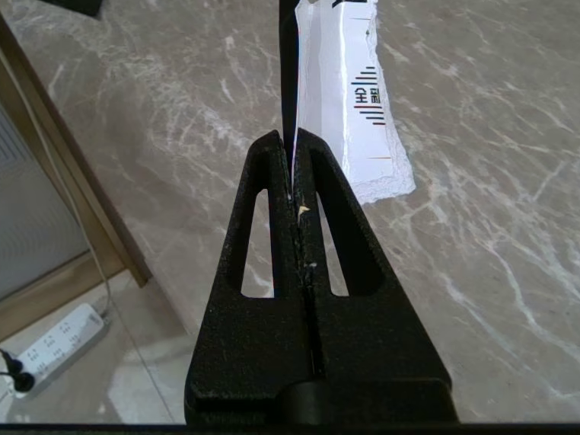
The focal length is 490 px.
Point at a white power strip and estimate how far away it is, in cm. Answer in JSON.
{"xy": [73, 334], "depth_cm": 106.3}
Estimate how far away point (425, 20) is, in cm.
32.6
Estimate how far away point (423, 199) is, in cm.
23.3
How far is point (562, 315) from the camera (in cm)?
19.0
